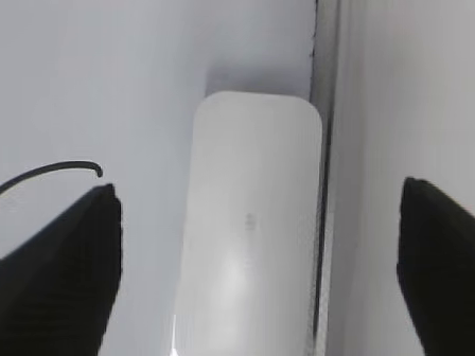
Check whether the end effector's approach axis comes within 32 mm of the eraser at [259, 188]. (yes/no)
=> No
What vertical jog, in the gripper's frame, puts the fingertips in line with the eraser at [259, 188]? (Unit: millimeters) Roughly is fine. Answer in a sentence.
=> Move 72 mm down.
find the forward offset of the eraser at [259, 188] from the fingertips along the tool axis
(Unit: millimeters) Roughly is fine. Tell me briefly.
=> About 123 mm.
